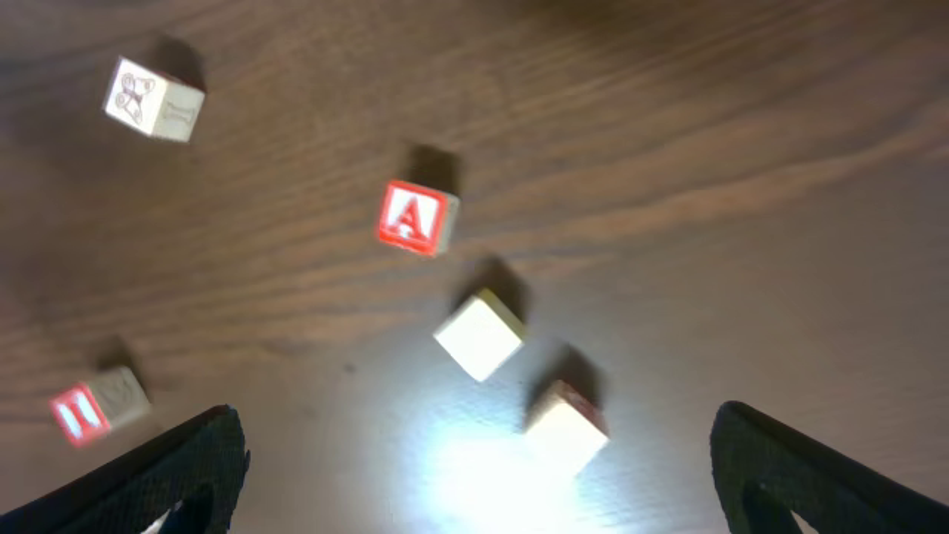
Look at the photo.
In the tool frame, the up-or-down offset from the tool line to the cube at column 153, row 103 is 0.045 m up.
